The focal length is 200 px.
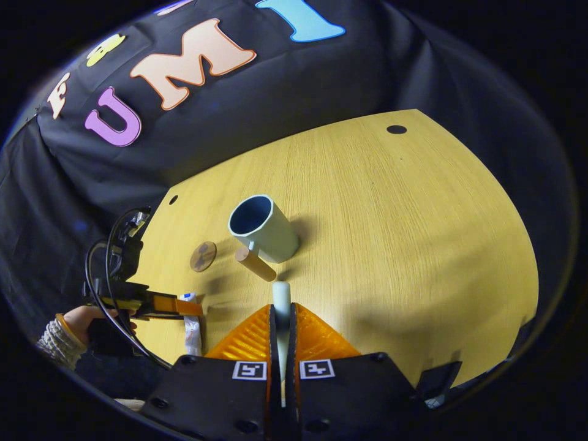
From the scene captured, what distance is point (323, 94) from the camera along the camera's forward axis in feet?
1.56

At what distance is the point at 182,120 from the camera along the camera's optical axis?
51.5cm

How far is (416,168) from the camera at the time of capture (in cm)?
32.5

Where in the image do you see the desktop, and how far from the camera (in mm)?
(410, 233), 260 mm

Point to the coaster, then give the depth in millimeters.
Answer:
(203, 256), 412 millimeters

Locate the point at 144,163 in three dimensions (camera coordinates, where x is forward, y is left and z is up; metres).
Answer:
(0.634, 0.633, 0.289)

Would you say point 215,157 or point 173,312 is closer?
point 173,312

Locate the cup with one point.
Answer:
(261,228)

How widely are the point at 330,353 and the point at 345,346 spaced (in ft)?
0.03

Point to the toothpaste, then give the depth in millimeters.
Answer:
[191, 327], 281 millimeters

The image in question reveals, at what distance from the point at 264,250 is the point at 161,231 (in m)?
0.52

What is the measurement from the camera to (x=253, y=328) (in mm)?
102

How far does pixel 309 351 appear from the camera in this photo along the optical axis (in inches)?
3.08

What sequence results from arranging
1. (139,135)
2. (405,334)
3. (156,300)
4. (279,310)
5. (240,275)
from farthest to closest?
(139,135) → (240,275) → (156,300) → (405,334) → (279,310)

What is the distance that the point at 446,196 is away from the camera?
0.867 ft

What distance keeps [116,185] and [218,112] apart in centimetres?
62.9

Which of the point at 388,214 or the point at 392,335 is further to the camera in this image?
the point at 388,214

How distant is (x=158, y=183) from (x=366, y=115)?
0.91 meters

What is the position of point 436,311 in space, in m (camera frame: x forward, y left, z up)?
(0.176, -0.186, -0.128)

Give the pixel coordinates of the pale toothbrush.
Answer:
(280,300)

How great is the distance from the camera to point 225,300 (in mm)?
317

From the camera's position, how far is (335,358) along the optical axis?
7.1 centimetres
